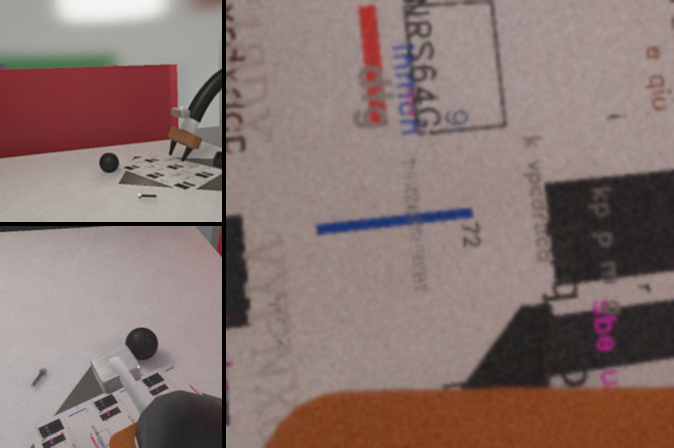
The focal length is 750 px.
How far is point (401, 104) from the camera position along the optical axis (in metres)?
0.174

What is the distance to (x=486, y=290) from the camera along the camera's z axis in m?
0.172

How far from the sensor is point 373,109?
0.174 meters

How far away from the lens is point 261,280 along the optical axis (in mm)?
175

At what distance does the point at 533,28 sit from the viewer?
0.173 m
